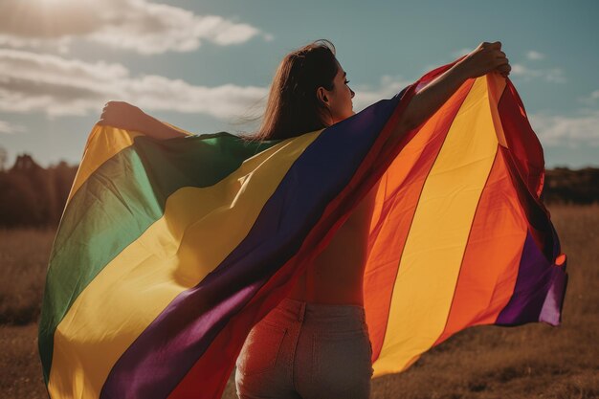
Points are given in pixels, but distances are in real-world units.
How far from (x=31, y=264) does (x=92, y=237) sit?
7.59 metres

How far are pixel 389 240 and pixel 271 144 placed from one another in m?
1.27

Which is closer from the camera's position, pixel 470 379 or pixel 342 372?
pixel 342 372

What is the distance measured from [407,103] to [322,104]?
1.38ft

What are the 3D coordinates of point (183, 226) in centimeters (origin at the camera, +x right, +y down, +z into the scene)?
(-58, 13, 311)

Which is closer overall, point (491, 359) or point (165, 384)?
point (165, 384)

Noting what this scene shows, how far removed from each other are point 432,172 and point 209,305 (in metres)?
1.81

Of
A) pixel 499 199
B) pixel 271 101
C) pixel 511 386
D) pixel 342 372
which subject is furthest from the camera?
pixel 511 386

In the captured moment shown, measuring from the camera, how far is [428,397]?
18.3ft

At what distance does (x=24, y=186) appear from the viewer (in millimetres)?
23297

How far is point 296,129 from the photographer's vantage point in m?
2.87

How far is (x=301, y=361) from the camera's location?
2340 millimetres

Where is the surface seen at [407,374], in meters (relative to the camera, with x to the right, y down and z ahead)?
(1.08, 1.75, 6.23)

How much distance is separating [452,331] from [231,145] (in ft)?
6.66

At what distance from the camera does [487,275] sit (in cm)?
411

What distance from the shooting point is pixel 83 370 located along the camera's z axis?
2953 mm

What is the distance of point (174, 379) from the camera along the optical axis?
98.6 inches

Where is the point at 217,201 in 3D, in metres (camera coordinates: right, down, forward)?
(-0.40, 0.01, 3.04)

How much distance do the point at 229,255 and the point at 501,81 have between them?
1.64 m

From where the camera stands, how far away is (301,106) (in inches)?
111

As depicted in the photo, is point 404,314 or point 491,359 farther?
point 491,359

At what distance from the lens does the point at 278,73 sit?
2.90m

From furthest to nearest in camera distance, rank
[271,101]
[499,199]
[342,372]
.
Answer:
[499,199]
[271,101]
[342,372]
